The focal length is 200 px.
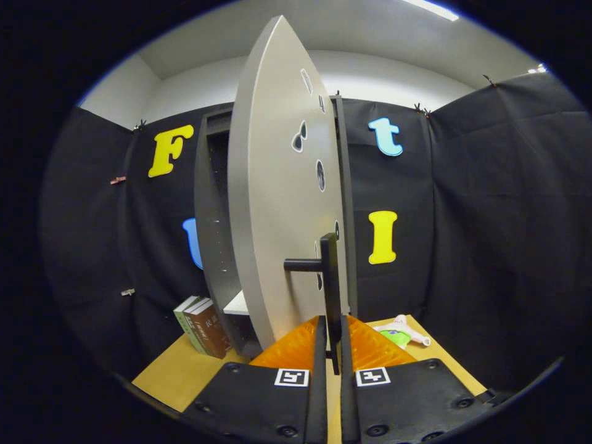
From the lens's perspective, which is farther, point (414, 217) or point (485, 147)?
point (414, 217)

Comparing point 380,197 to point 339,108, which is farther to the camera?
point 380,197

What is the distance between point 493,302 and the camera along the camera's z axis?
18.84 inches

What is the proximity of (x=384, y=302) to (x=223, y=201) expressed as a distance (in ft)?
3.292

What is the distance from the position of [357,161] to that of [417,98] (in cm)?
70.9

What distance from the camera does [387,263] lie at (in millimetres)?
954

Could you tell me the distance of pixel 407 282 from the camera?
3.124ft

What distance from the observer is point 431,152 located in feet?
2.868

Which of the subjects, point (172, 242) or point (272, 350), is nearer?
point (272, 350)

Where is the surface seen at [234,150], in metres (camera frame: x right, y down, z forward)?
(-0.036, -0.045, 0.103)

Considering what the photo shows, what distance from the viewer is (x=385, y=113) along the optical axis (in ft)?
2.895

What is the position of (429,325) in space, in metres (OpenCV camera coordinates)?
(0.805, 0.753, 0.903)

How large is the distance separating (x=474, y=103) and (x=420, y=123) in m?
0.405

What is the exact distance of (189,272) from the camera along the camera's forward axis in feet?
2.719

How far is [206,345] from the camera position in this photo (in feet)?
1.875

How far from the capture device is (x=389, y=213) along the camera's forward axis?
92.8 centimetres

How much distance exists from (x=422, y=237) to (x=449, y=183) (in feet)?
1.206
